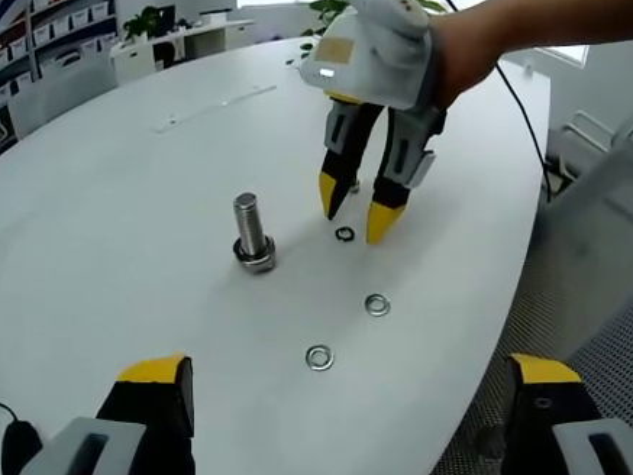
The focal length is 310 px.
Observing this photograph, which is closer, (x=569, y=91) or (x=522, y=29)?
(x=522, y=29)

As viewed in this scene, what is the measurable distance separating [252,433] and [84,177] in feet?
1.49

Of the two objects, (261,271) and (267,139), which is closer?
(261,271)

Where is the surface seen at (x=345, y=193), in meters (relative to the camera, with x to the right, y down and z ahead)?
(0.027, -0.041, 0.284)

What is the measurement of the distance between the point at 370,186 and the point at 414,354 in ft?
0.68

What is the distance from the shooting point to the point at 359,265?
263 millimetres

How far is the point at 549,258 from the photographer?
257mm

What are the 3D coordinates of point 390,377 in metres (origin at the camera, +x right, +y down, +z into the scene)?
(0.049, 0.096, 0.191)

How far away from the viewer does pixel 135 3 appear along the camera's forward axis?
2.85m

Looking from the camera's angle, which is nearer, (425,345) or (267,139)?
(425,345)

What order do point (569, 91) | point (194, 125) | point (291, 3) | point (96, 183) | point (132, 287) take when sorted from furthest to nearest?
point (291, 3) > point (569, 91) > point (194, 125) > point (96, 183) > point (132, 287)

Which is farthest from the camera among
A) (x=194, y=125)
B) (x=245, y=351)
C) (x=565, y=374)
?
(x=194, y=125)

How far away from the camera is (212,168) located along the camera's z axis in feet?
1.25

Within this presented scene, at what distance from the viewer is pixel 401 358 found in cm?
20.0

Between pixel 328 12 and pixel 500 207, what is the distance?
0.83 meters

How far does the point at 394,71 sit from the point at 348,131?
95 mm

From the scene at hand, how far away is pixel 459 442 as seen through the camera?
154mm

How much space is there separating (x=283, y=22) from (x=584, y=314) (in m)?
4.09

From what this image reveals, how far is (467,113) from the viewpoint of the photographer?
1.841 feet

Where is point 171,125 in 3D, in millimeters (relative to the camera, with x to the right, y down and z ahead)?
(-273, -205, 499)

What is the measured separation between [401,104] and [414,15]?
2.29 inches

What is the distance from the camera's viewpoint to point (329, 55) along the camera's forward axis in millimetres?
154

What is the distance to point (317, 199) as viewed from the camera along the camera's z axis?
1.085ft
